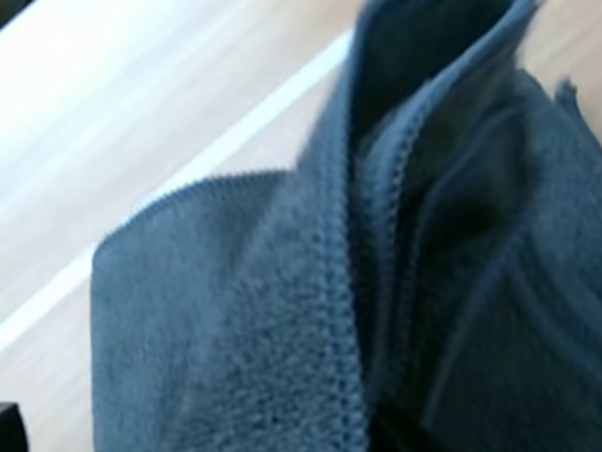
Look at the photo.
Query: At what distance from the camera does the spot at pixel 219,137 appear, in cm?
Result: 27.5 centimetres
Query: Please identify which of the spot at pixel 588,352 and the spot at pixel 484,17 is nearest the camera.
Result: the spot at pixel 588,352
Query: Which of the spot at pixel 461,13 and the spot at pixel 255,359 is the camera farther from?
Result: the spot at pixel 461,13
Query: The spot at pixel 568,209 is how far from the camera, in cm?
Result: 18.0 centimetres
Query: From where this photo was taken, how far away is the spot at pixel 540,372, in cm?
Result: 16.2 centimetres
